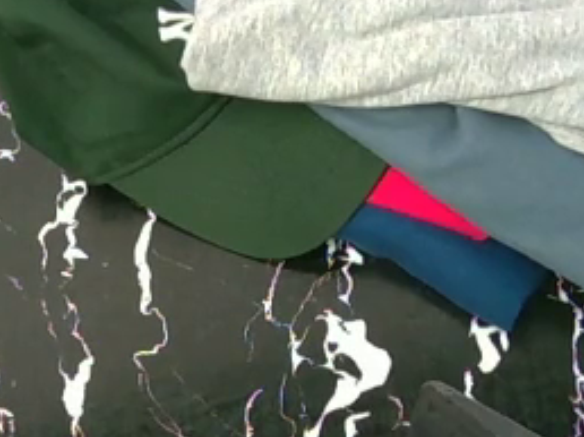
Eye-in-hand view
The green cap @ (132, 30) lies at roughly 383 millimetres from the camera.
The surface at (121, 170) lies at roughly 412 millimetres from the camera.
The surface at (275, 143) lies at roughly 372 millimetres from the camera.
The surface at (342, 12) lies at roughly 346 millimetres from the camera.
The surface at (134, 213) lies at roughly 426 millimetres from the camera.
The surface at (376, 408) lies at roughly 353 millimetres from the camera.
